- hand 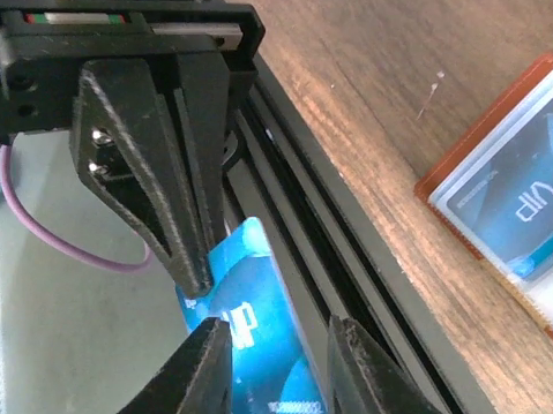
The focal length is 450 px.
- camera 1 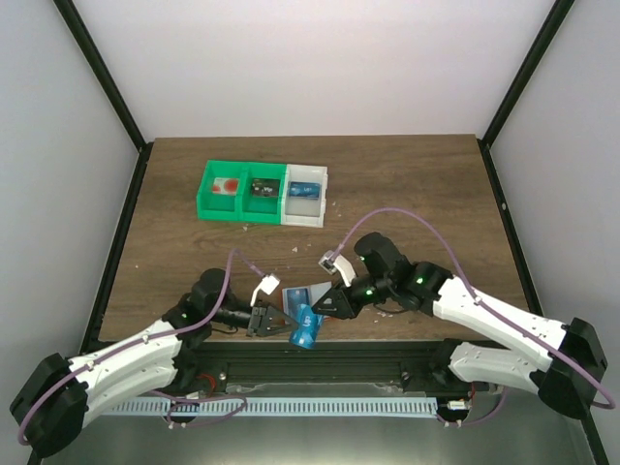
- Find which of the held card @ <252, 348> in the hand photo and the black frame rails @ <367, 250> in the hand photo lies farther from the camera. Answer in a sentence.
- As for the held card @ <252, 348> in the hand photo and the black frame rails @ <367, 250> in the hand photo, the farther away is the black frame rails.
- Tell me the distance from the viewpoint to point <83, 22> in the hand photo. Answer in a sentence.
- Point <83, 22> in the hand photo is at a depth of 14 cm.
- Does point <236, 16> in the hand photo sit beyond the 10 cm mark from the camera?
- yes
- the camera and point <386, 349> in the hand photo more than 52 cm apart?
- no
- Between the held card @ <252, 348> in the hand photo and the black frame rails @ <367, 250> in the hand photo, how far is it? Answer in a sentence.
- A string stretched from the black frame rails @ <367, 250> in the hand photo to the held card @ <252, 348> in the hand photo would measure 18 cm.
